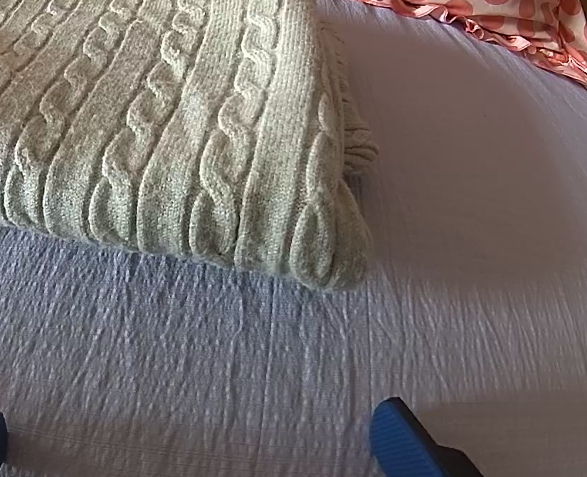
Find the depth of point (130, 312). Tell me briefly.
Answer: The camera sees point (130, 312) at a depth of 0.126 meters.
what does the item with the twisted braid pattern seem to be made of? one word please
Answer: wool
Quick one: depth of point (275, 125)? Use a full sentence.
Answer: Relative to the camera, point (275, 125) sits at a depth of 0.116 meters.
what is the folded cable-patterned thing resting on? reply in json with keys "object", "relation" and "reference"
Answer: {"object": "folded cable-patterned thing", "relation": "on", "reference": "sheet"}
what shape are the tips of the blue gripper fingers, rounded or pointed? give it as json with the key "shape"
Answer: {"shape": "rounded"}
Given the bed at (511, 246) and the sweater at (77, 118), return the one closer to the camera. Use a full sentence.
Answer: The bed at (511, 246) and the sweater at (77, 118) differ in depth, and the closer of them is the sweater.
